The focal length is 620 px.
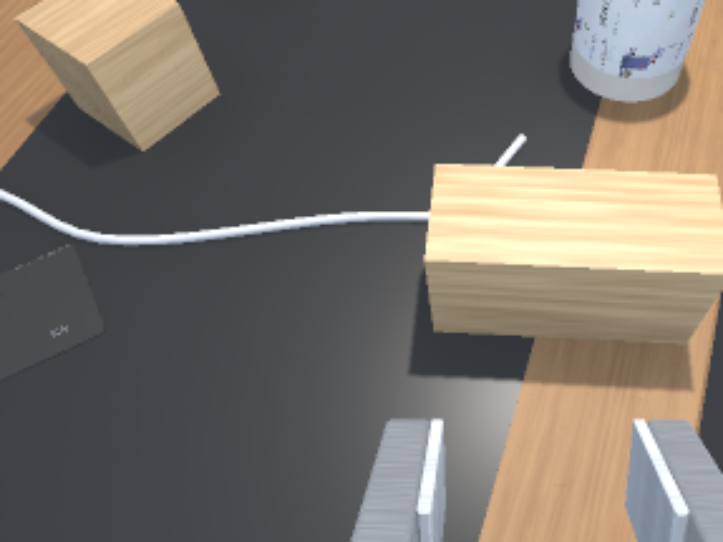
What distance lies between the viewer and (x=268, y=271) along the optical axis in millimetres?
296

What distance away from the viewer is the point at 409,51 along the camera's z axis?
0.365 m

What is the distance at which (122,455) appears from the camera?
25.8 cm

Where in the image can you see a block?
(575, 253)

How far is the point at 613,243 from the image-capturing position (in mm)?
211

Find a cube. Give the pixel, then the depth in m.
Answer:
(122,54), 0.317 m

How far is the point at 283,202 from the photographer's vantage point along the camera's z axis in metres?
0.317
